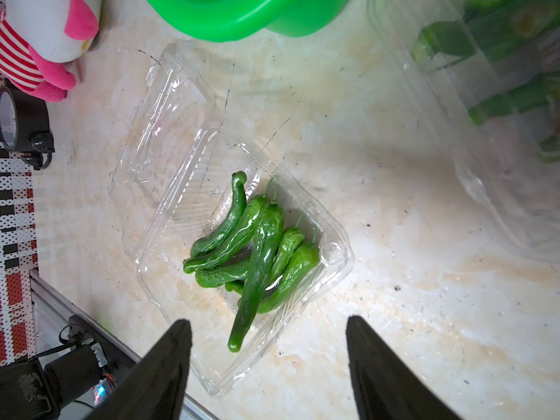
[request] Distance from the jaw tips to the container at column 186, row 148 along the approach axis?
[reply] about 7.7 in
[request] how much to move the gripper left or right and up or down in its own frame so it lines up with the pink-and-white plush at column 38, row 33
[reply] left 10.2 in and up 5.0 in
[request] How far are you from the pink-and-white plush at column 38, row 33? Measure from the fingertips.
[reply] about 15.2 in
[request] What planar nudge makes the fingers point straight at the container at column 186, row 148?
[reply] left 3.4 in and up 0.8 in
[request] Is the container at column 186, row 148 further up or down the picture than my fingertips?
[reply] up
